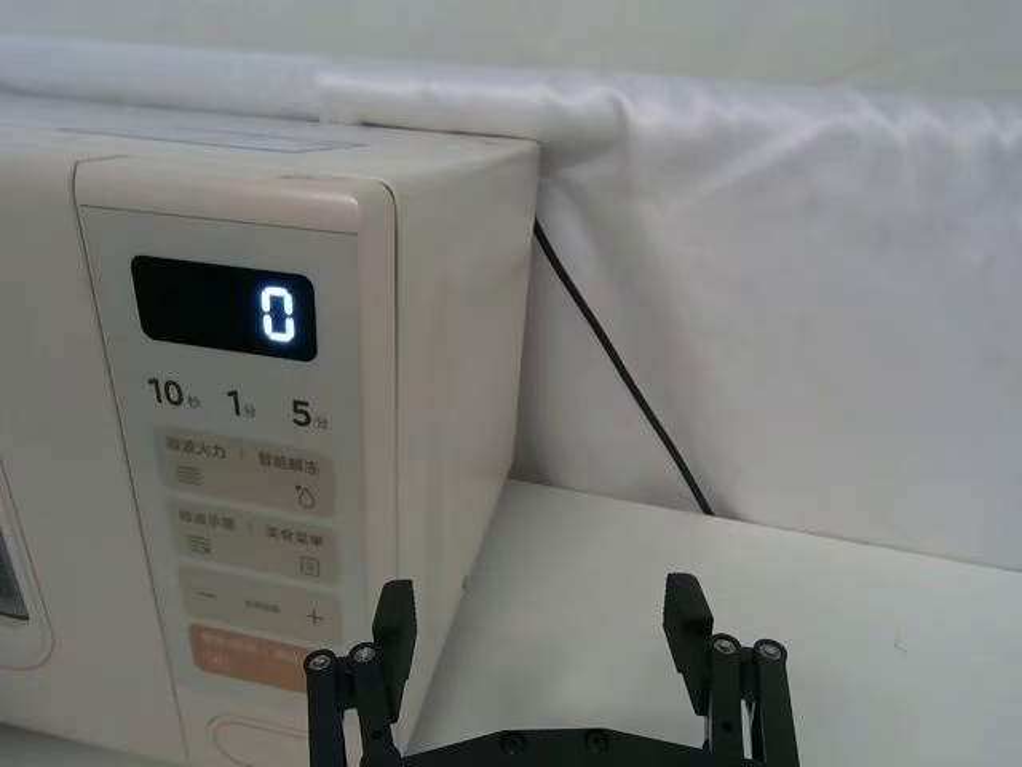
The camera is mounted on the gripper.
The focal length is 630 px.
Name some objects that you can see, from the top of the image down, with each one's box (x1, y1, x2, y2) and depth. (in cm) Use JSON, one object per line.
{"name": "white cloth", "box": [0, 0, 1022, 97], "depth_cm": 42.9}
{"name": "white cloth", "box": [0, 40, 1022, 569], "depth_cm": 39.4}
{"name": "white microwave oven", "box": [0, 97, 538, 767], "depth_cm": 17.4}

